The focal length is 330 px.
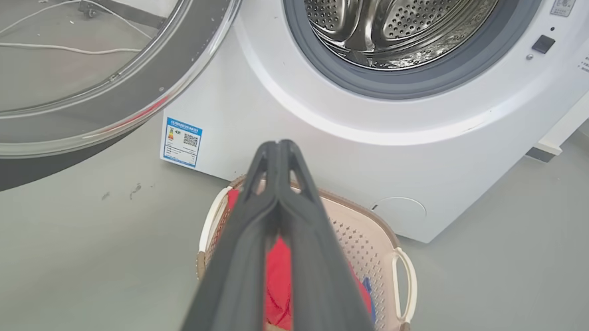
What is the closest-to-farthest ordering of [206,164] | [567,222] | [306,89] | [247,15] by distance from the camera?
[247,15]
[306,89]
[206,164]
[567,222]

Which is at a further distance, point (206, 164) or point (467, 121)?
point (206, 164)

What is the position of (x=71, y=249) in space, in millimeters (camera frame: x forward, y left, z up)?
(532, 361, -136)

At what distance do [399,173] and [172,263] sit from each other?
429mm

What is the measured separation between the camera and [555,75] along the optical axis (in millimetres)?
442

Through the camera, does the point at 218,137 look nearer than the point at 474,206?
Yes

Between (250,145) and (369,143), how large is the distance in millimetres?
217

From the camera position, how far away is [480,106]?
1.661 ft

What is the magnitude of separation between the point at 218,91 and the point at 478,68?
1.341ft

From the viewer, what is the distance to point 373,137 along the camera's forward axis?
565 millimetres

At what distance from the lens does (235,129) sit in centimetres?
58.5

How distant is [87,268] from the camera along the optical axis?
52.1cm

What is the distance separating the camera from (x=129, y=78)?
313 mm

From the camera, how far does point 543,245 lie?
905 millimetres

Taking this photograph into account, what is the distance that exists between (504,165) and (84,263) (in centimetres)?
70.9

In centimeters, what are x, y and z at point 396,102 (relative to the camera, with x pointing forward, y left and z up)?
(52.4, -16.6, 10.3)

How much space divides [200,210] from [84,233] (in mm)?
196

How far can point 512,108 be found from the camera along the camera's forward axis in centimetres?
48.6

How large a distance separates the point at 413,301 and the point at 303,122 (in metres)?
0.31

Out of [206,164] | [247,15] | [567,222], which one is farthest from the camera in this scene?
[567,222]

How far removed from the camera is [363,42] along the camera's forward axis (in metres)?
0.84

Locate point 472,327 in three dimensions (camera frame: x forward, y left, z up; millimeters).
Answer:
(664, -347, -317)

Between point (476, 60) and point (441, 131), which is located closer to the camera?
point (476, 60)
